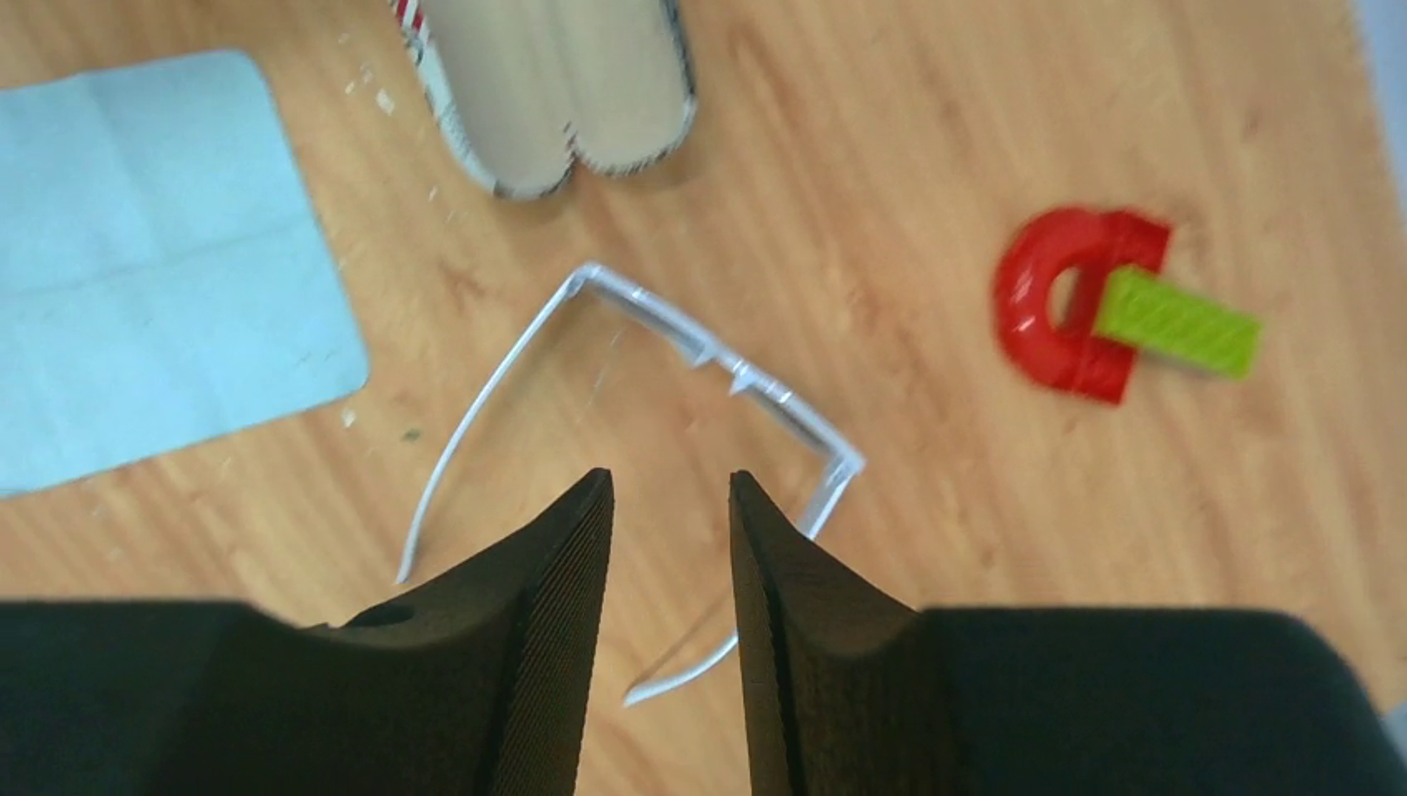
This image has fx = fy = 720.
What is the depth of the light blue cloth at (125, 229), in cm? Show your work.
True size ~ 13.6 cm
Opposite edges: (80, 75), (188, 442)
Apparent size = sqrt((188 - 80)**2 + (442 - 75)**2) = 383 px
Distance from the camera = focal length * true size / apparent size = 720 * 13.6 / 383 = 25.6 cm
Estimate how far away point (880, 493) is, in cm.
35.3
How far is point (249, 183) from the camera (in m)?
0.269
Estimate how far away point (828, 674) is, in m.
0.043
